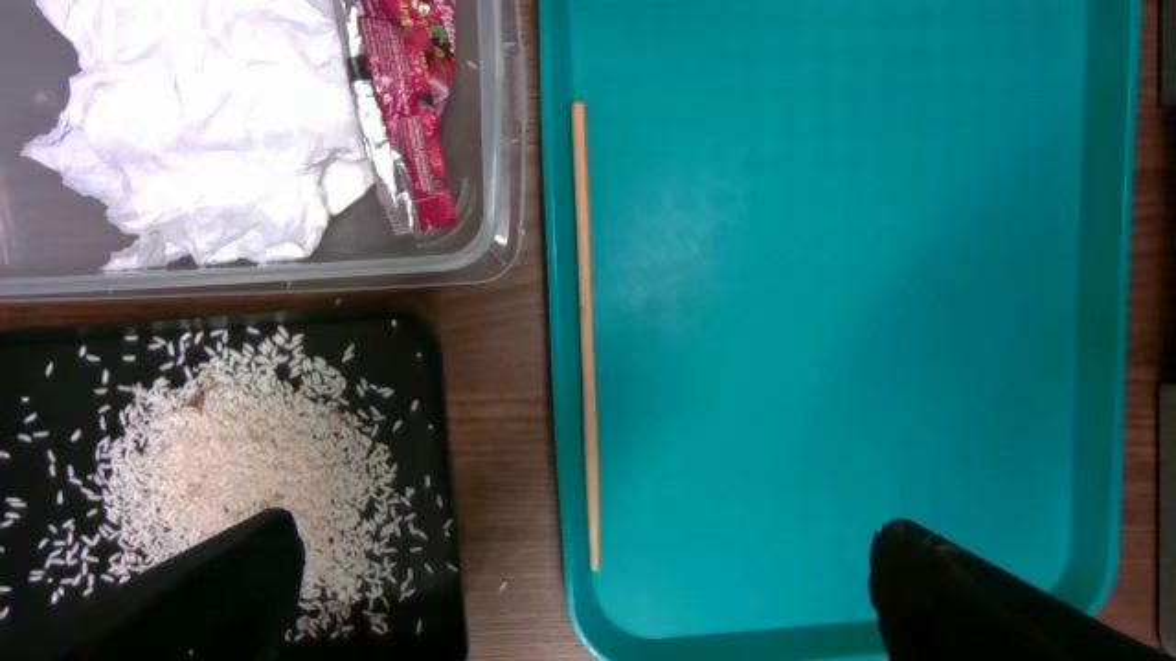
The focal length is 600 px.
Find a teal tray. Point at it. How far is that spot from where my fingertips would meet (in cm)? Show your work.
Where the fingertips would meet: at (583, 543), depth ≈ 9.5 cm
Teal tray: at (859, 153), depth ≈ 30.9 cm
Forward = object depth - fingertip depth = 30.9 - 9.5 = 21.4 cm
Right of the fingertips ≈ 14.1 cm
Down from the fingertips ≈ -12.7 cm
Distance = sqrt(forward^2 + right^2 + down^2) = sqrt(21.4^2 + 14.1^2 + (-12.7)^2) = 28.6 cm
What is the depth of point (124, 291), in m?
0.288
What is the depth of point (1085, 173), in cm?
31.6
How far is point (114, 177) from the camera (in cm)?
26.8
